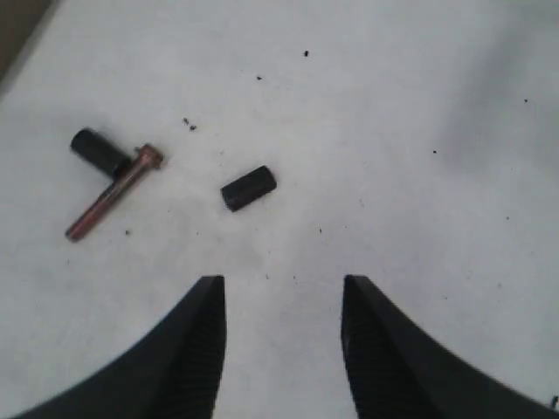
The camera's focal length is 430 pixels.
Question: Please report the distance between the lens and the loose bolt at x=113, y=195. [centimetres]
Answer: Depth: 26.3 centimetres.

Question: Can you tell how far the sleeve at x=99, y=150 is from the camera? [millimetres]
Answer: Around 266 millimetres.

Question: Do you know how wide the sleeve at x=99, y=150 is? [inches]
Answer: It's about 0.7 inches across.

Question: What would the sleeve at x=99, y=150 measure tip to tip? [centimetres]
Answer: Estimated 3.6 centimetres.

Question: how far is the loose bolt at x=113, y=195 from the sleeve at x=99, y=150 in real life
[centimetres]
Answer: Estimated: 2.9 centimetres.

